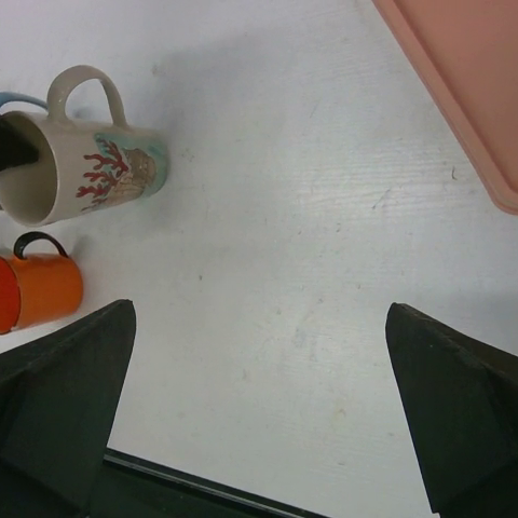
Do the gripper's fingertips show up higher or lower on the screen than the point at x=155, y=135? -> lower
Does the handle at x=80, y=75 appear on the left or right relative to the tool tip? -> left
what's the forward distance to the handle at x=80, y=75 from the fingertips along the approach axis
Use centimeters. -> approximately 25.5 centimeters
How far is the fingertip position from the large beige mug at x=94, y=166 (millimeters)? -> approximately 270 millimeters
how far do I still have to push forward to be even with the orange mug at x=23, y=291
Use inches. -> approximately 7.0 inches
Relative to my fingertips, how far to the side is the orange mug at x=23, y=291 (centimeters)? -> left by 25.7 centimeters
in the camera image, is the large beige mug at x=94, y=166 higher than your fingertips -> yes
